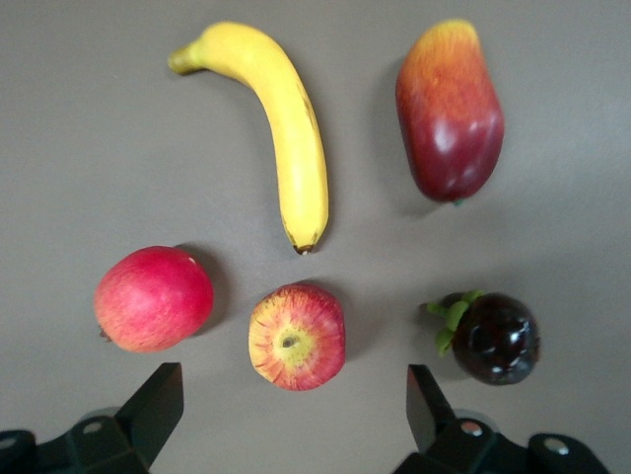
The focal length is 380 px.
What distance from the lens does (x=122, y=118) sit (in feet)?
1.052

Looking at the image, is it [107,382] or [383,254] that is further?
[107,382]

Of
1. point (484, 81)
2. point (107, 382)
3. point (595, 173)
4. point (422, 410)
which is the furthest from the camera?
point (107, 382)

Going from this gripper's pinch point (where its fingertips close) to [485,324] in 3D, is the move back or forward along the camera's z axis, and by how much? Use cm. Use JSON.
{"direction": "forward", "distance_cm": 8.3}

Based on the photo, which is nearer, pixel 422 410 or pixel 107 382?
pixel 422 410

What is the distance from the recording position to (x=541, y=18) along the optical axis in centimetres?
28.4

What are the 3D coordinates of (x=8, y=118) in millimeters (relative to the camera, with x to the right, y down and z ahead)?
(-271, -108, 331)

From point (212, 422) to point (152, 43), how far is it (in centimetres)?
32.1

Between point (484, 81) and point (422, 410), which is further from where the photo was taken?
point (484, 81)

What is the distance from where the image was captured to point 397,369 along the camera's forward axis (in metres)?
0.302

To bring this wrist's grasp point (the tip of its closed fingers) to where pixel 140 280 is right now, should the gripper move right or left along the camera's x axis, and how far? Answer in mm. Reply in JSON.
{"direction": "left", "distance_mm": 107}

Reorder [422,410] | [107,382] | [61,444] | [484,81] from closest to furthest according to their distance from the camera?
[61,444] → [422,410] → [484,81] → [107,382]

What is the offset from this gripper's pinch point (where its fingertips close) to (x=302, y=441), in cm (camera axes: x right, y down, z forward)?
(-0.3, 10.2, 14.7)

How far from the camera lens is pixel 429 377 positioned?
138mm

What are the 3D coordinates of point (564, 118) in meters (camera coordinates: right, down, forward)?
(0.184, -0.091, 0.283)

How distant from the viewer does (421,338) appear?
299 mm

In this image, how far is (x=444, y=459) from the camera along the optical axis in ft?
0.286

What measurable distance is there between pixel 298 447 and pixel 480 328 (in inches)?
7.02

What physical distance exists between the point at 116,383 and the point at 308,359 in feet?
0.630

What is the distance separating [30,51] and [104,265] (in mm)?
195

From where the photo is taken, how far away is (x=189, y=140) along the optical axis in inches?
12.42

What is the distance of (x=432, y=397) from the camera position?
12.4 centimetres

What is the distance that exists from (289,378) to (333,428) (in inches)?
3.69

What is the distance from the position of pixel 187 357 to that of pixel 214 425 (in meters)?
0.061

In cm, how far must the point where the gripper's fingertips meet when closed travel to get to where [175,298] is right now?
12.8

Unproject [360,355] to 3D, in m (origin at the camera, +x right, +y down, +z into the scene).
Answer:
(0.033, 0.091, 0.305)

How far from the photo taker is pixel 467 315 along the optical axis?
0.257 meters
